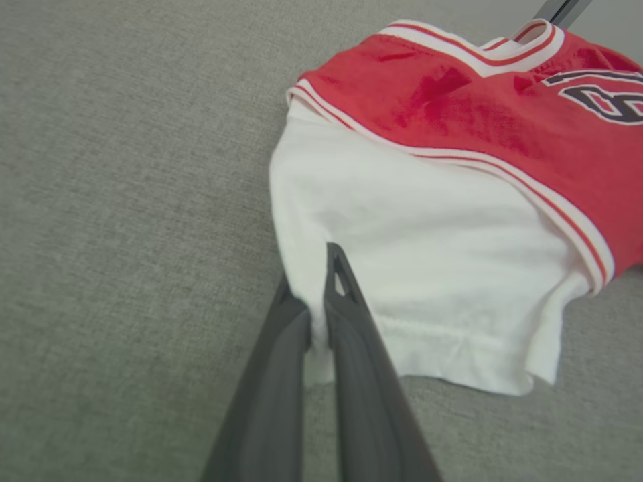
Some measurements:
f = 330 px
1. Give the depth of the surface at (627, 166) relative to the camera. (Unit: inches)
5.4 inches
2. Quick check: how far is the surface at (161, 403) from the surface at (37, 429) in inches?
1.2 inches
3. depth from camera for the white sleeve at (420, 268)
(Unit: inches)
4.6 inches
